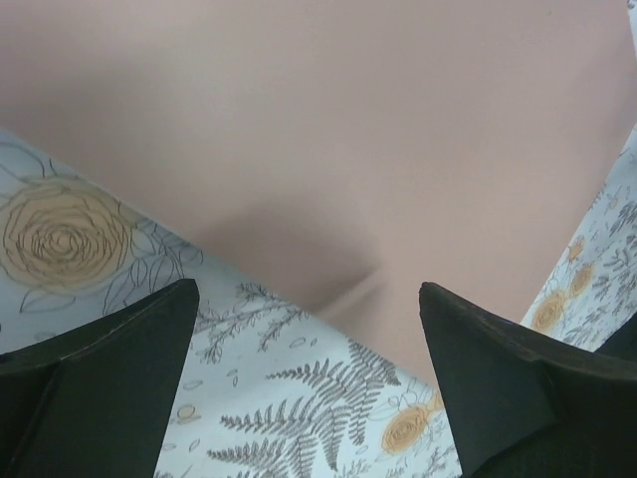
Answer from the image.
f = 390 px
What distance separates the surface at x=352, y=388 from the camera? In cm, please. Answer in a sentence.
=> The camera sees the surface at x=352, y=388 at a depth of 22 cm.
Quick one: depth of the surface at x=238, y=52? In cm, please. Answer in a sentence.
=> Along the camera's viewing axis, the surface at x=238, y=52 is 13 cm out.
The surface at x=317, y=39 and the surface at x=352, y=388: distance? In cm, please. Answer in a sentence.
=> The surface at x=352, y=388 lies at a distance from the surface at x=317, y=39 of about 18 cm.
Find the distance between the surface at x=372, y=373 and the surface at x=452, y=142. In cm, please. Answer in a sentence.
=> The Euclidean distance from the surface at x=372, y=373 to the surface at x=452, y=142 measures 13 cm.
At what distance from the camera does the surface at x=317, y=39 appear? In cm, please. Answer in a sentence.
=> The camera sees the surface at x=317, y=39 at a depth of 14 cm.
